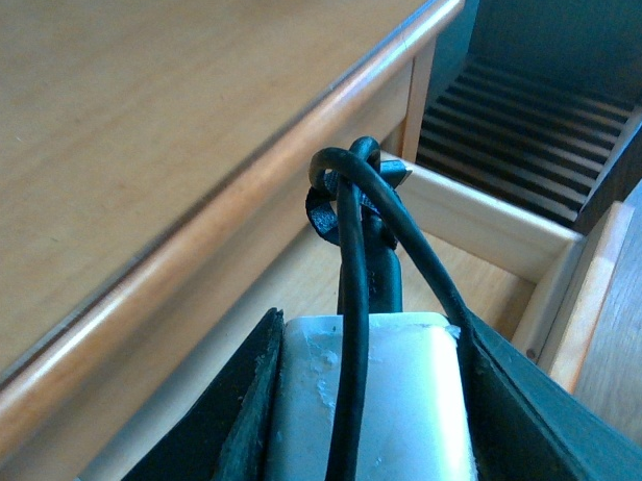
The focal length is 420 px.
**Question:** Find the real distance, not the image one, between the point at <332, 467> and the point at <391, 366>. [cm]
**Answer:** 2.0

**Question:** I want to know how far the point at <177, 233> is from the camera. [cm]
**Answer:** 20.2

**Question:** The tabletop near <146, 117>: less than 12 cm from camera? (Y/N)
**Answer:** N

